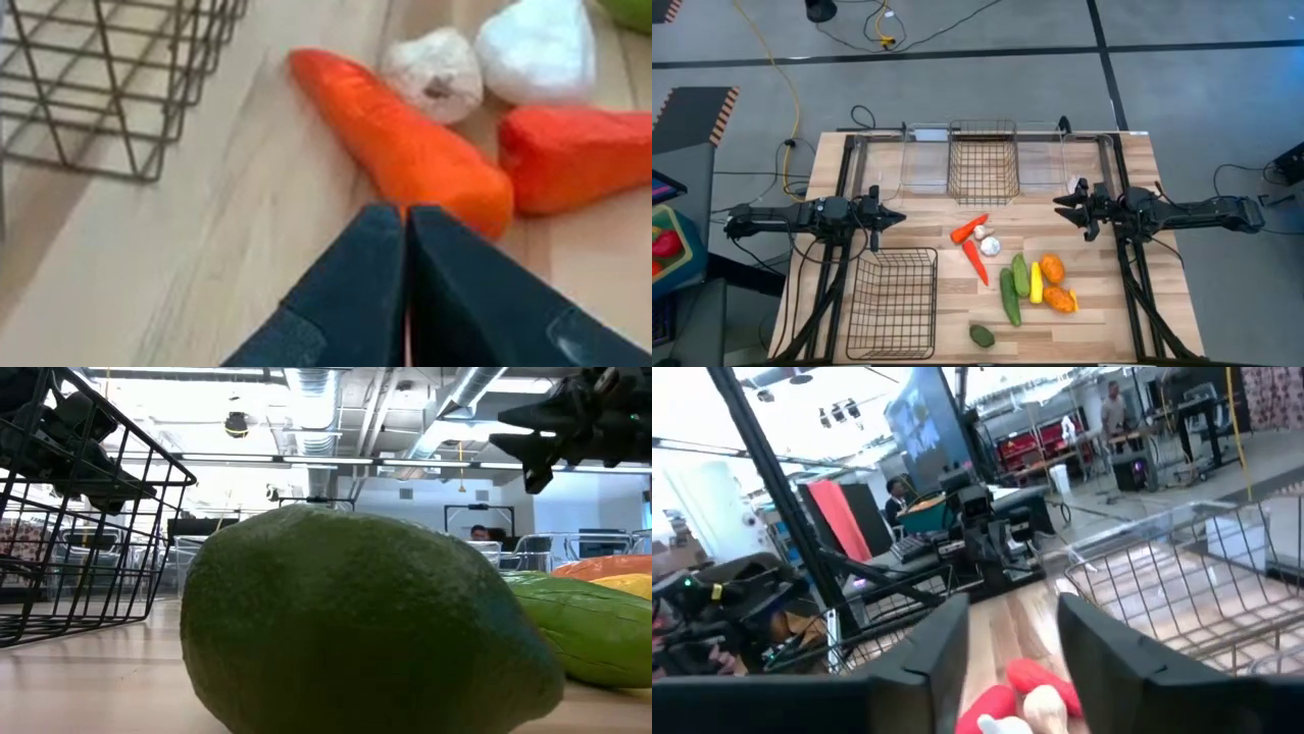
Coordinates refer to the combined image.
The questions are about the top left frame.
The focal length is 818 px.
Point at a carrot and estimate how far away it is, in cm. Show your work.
Pixel: (393, 137)
Endpoints: (369, 180), (419, 110)
Size in the image = √((419 - 369)² + (180 - 110)²) = 86 px
Actual size ≈ 3.2 cm
Depth = focal length · actual size / size in the image = 818 · 3.2 / 86 = 30.4 cm
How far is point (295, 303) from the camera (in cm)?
7.6
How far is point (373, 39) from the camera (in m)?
0.408
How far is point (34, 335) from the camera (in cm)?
25.6
